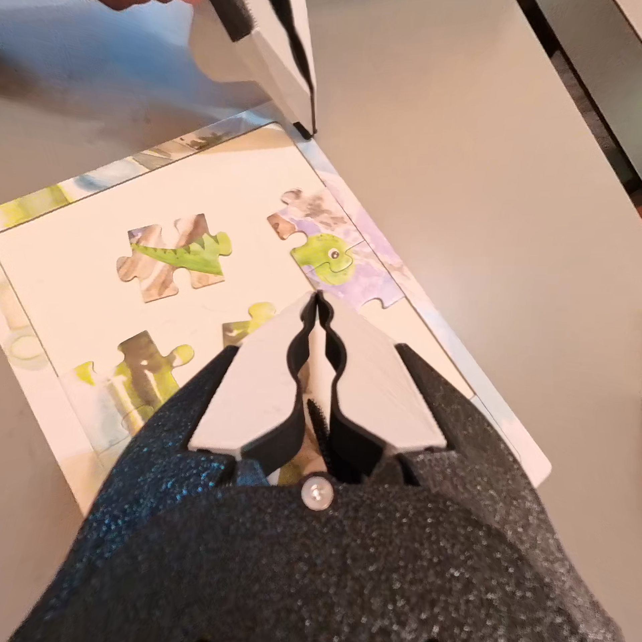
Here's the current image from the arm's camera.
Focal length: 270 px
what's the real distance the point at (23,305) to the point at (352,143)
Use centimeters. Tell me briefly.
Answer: Between the point at (23,305) and the point at (352,143), the distance is 22.5 centimeters.
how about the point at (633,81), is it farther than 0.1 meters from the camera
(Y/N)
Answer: Y
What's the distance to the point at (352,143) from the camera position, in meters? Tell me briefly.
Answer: The distance between the lens and the point at (352,143) is 0.196 meters.
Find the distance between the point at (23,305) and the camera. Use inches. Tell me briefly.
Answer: Measured from the camera, the point at (23,305) is 5.8 inches away.
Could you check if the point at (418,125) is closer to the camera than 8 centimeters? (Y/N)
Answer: N
